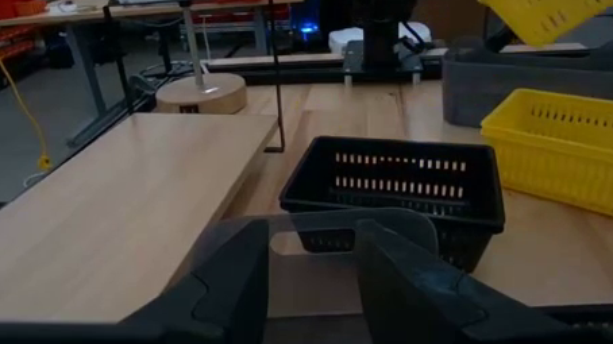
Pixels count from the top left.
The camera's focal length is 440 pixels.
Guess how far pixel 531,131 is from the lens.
Roughly 50.2 cm.
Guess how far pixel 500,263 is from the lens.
Roughly 34.7 cm.
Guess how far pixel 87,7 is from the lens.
Roughly 272.4 cm.
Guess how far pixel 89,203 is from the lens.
Roughly 37.3 cm.
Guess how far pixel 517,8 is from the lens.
Roughly 37.2 cm.
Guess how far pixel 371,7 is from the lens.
Roughly 66.7 cm.
